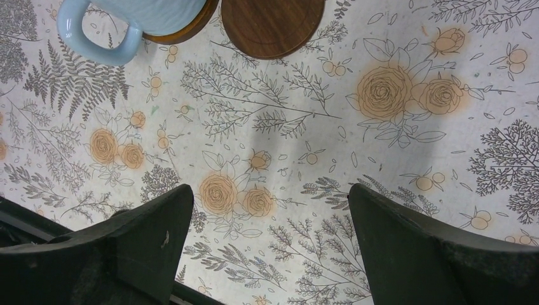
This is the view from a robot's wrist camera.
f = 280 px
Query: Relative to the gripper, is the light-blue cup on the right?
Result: no
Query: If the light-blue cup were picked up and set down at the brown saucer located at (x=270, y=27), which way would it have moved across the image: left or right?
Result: right
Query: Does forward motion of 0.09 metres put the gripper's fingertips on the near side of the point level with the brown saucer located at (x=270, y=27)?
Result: yes
